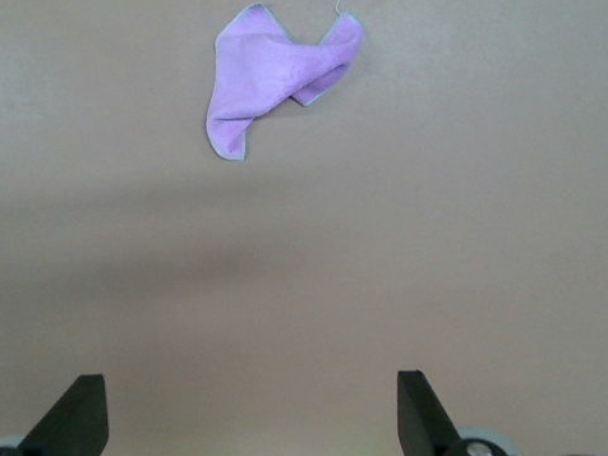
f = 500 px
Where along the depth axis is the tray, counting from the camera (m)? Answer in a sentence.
I'd need a view that shows the tray, and this one doesn't.
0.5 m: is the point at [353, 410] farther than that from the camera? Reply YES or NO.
YES.
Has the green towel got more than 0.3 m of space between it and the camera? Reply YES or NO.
I can't answer that: there isn't a green towel in the photo.
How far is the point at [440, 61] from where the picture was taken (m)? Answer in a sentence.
The camera is 0.597 m from the point at [440, 61].
